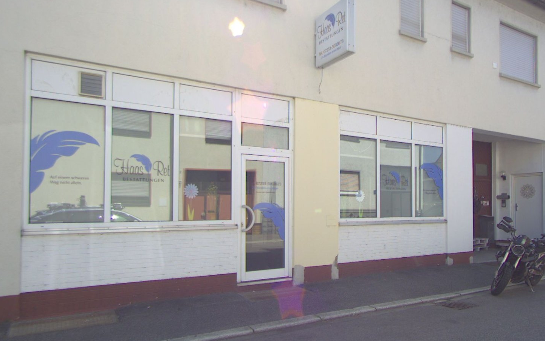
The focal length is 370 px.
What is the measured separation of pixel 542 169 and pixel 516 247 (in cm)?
685

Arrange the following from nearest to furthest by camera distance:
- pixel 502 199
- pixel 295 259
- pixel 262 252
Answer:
1. pixel 295 259
2. pixel 262 252
3. pixel 502 199

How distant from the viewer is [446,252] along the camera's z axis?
28.7 ft

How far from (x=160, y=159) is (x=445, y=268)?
6.51 metres

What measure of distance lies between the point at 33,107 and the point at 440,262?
8.54m

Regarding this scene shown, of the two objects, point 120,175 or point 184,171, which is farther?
point 184,171

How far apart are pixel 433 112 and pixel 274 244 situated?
19.2 feet

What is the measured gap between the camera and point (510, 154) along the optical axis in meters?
12.3

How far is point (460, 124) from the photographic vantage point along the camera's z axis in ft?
30.5

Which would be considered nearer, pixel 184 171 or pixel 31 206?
pixel 31 206

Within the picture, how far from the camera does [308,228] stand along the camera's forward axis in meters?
6.88

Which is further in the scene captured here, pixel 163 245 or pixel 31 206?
pixel 163 245

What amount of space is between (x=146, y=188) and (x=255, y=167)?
6.78 metres

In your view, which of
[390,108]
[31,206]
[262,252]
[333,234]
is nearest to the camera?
[31,206]

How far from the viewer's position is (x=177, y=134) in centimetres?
599

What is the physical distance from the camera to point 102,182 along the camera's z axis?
211 inches

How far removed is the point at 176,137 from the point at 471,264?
734cm

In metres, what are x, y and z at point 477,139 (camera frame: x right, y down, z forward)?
(6.94, -1.01, 12.51)

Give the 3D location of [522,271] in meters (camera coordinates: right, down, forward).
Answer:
(4.48, 1.74, 6.45)

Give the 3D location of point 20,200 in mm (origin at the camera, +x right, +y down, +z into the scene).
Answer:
(-3251, 375, 4887)

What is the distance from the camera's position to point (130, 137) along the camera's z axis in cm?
559

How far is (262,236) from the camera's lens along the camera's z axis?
11.7 m

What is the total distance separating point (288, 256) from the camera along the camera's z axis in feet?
21.9
